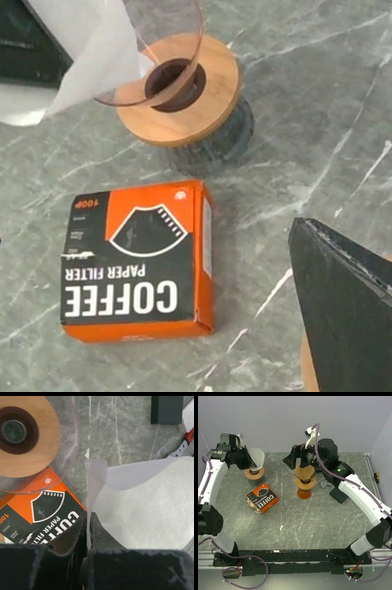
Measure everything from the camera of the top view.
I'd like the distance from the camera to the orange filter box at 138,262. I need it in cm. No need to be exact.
48 centimetres
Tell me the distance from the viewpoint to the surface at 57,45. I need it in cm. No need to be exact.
32 centimetres
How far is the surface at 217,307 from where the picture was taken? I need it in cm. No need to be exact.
50 centimetres
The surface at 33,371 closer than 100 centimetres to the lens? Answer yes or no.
yes
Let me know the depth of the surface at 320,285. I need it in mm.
125 millimetres
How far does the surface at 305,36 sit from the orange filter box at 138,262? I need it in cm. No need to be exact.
32 centimetres
